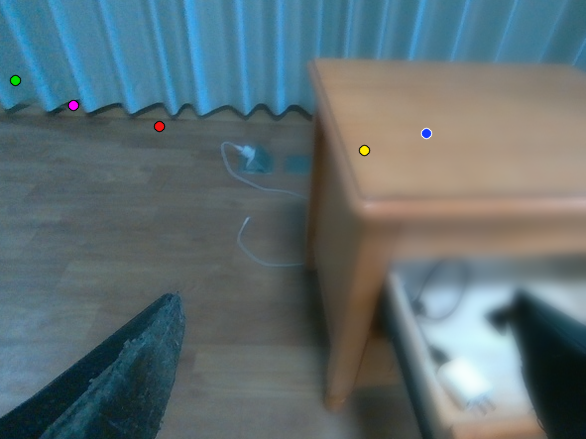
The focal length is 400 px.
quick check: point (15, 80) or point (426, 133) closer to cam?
Point (426, 133), by the look of it.
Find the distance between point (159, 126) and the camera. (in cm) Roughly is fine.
159 centimeters, roughly.
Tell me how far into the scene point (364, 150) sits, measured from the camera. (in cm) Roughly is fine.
Estimated at 44 centimeters.
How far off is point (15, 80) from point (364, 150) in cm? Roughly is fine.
It comes to 165 centimeters.
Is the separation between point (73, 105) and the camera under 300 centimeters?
yes
